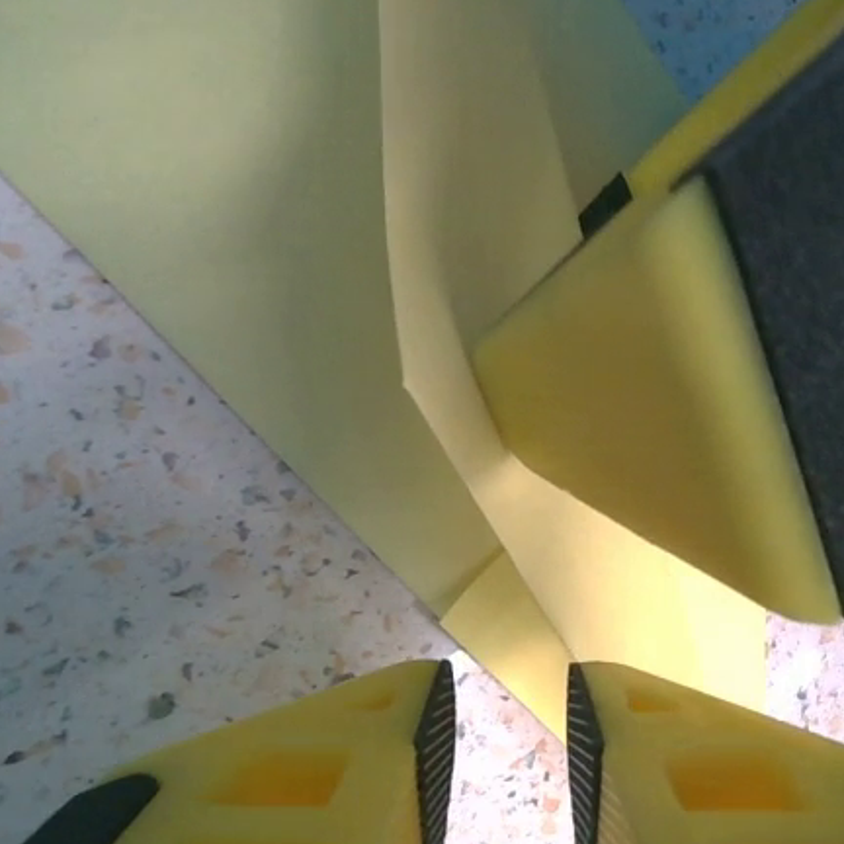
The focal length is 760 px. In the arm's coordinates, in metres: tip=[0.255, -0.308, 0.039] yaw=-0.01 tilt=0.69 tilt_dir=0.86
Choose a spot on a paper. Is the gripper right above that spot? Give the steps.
Paper: pixel (198, 112)
Going straight down, the gripper lands at: (426, 644)
Offset right in the image ≈ -0.035 m
Offset up in the image ≈ 0.077 m
Image right, in the arm's axes = (cos(yaw), sin(yaw)) = (cos(-0.01), sin(-0.01)) = (1.000, -0.010)
Image up, in the arm's axes = (-sin(yaw), cos(yaw)) = (0.010, 1.000)
Move = offset right * image right + offset up * image up = -0.035 * (1.000, -0.010) + 0.077 * (0.010, 1.000) = (-0.034, 0.077) m
New position = tip + move = (0.255, -0.308) + (-0.034, 0.077) = (0.221, -0.231) m
Length of the move = sqrt((-0.034)^2 + 0.077^2) = 0.084 m
Lined up (within 0.02 m)? 0.084 >= 0.02, so no
